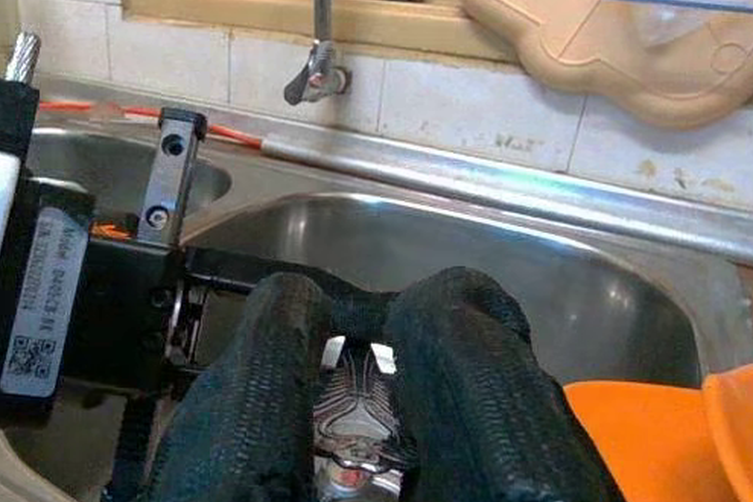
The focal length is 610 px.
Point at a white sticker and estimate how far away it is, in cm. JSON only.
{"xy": [31, 364], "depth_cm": 12.9}
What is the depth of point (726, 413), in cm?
21.2
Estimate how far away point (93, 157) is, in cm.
69.5
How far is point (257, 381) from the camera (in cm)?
6.9
